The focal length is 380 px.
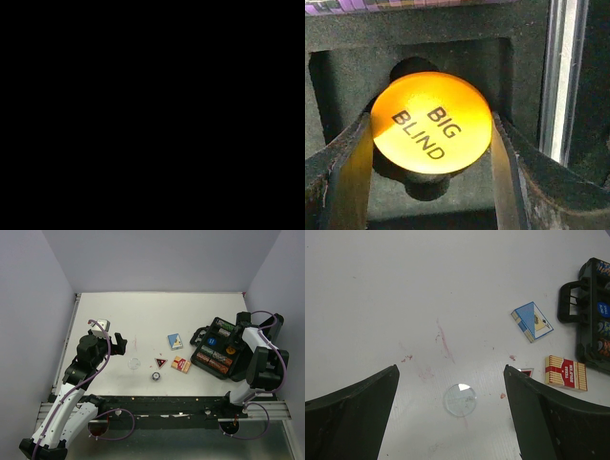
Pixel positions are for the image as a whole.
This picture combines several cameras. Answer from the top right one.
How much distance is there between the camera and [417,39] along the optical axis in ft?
0.39

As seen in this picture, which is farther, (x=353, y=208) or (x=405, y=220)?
(x=405, y=220)

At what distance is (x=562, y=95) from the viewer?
0.427 ft

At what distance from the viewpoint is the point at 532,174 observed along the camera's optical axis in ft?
0.29

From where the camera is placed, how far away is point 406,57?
134 mm

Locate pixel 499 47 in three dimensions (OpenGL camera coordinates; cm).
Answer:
(1.5, 2.4, -13.4)

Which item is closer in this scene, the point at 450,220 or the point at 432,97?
the point at 432,97

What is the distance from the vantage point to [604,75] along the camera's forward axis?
12.2 centimetres

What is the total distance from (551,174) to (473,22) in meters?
0.05

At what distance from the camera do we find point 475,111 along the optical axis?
0.14 metres

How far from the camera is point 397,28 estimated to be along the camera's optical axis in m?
0.12

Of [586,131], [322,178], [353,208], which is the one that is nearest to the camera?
[322,178]

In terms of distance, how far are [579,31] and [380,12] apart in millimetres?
62

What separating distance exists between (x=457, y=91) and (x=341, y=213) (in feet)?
0.19

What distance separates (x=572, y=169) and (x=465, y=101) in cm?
4.7

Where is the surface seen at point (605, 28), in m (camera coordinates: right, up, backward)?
(0.045, 0.026, -0.113)

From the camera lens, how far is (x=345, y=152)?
0.11m
